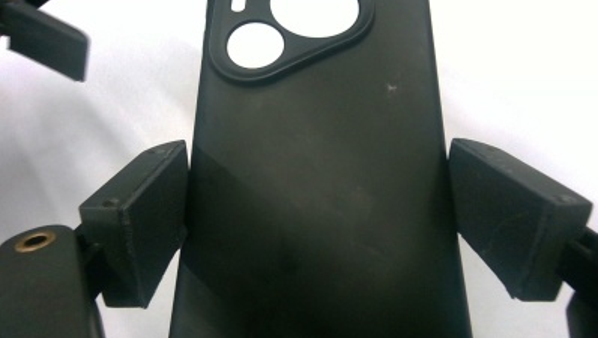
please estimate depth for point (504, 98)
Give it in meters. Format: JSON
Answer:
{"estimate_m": 0.196}
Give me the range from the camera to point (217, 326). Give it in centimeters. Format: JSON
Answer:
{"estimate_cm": 8.8}
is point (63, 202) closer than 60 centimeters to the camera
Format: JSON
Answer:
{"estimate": true}
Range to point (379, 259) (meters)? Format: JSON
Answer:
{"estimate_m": 0.090}
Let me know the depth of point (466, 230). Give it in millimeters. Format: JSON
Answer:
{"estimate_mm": 91}
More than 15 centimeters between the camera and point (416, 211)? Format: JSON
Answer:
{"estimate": false}
